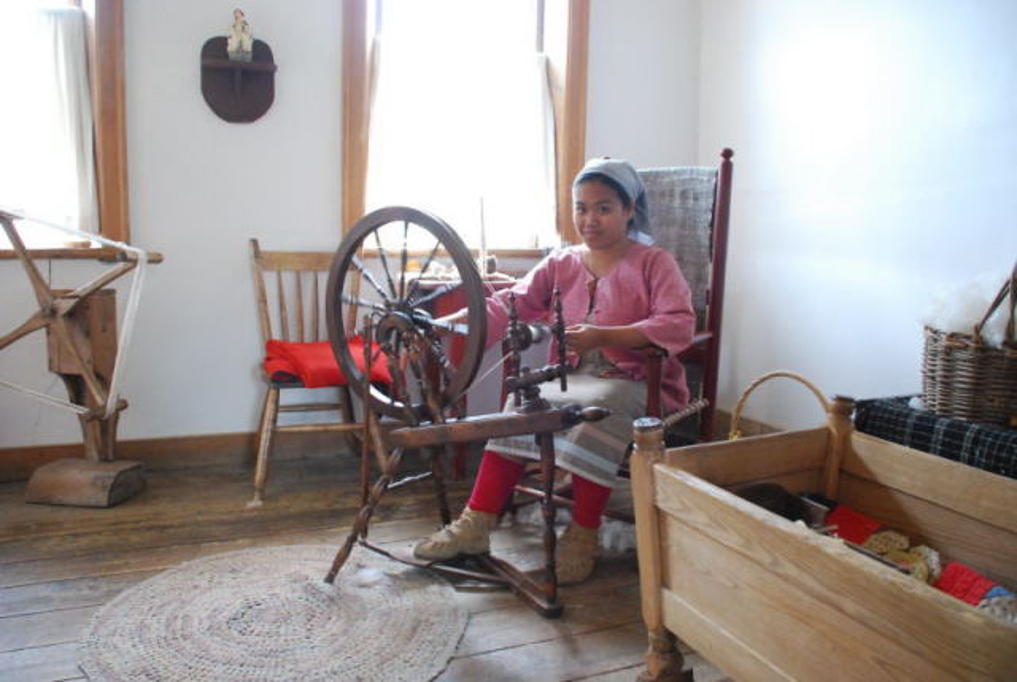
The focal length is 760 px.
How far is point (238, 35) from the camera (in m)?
2.678
